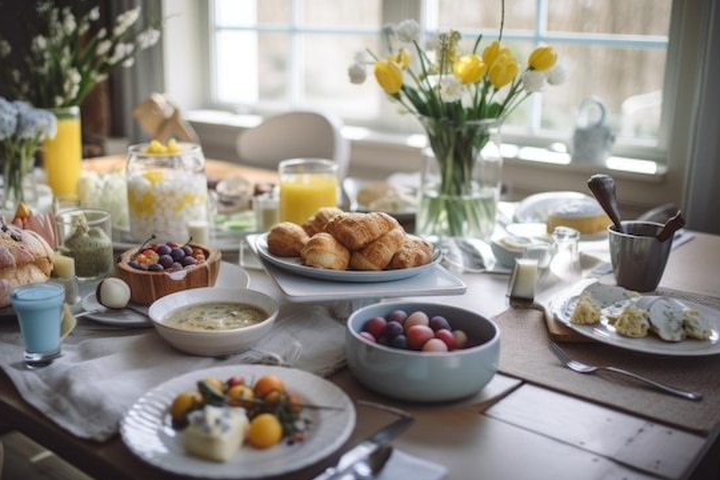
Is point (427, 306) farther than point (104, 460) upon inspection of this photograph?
Yes

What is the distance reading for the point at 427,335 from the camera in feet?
3.51

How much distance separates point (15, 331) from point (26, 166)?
81cm

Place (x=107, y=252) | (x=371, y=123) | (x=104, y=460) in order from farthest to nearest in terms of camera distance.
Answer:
1. (x=371, y=123)
2. (x=107, y=252)
3. (x=104, y=460)

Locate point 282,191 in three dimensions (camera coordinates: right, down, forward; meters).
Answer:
(-0.17, -0.11, 1.76)

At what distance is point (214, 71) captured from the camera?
4000mm

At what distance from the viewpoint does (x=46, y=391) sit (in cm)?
104

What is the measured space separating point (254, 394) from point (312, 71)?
9.38 ft

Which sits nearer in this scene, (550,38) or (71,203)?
(71,203)

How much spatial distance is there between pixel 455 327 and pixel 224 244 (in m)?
0.72

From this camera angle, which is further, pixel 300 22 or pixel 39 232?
pixel 300 22

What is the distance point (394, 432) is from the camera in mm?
913

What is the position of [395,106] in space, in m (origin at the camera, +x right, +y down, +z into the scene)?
(0.15, -0.57, 3.35)

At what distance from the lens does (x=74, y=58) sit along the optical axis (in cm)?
219

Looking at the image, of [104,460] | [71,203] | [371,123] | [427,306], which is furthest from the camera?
[371,123]

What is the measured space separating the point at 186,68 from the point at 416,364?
10.8 feet

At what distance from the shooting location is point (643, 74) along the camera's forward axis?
107 inches

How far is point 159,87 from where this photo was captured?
392 cm

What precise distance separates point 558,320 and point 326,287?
0.38 meters

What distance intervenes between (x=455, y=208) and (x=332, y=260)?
528mm

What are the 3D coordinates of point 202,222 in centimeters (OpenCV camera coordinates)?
(-33, -4, 166)

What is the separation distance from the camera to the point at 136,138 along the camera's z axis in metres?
4.02

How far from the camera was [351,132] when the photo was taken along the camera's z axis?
11.3 feet
